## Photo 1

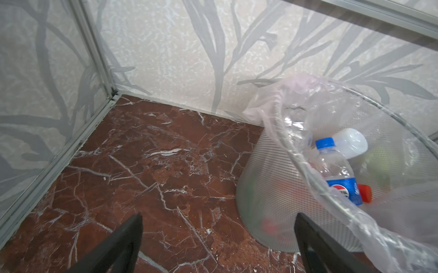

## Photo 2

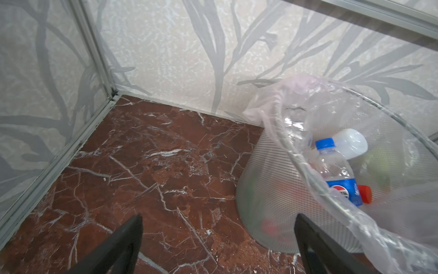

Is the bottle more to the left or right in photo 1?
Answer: right
